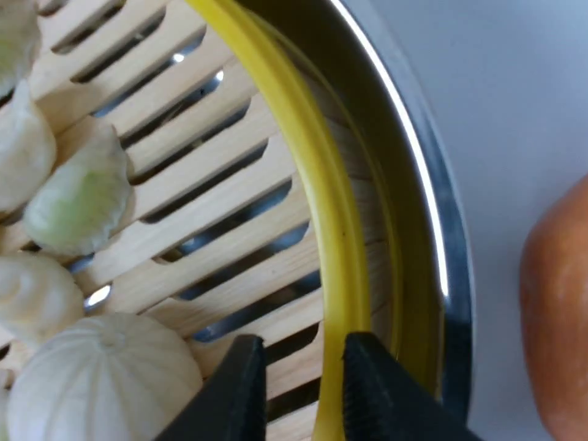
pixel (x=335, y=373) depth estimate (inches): 5
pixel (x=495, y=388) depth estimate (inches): 8
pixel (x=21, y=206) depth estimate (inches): 7
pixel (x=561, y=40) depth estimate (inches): 8
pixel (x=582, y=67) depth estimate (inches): 8
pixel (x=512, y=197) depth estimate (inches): 8
